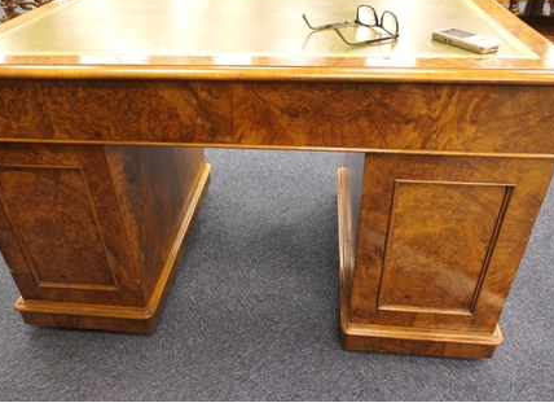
- width (the recessed wood panel @ column 439, row 244) (metres): 0.27
- distance camera to the recessed wood panel @ column 439, row 244 (metres): 1.59
